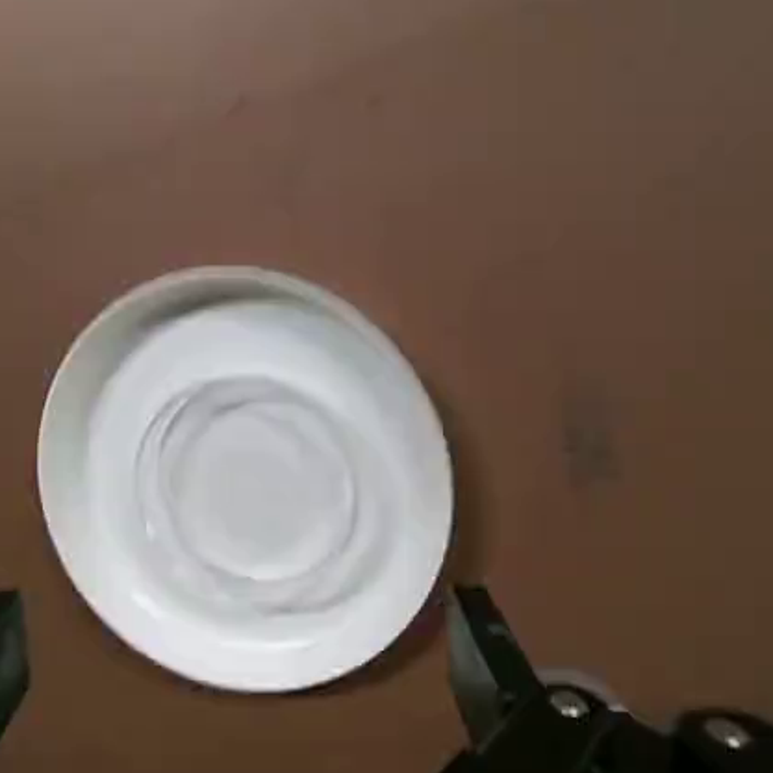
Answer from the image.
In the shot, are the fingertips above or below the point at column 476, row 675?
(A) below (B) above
(B)
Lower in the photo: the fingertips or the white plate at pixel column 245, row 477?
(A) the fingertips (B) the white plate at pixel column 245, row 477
(A)
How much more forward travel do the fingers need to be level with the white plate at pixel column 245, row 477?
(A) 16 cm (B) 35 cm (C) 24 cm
(A)
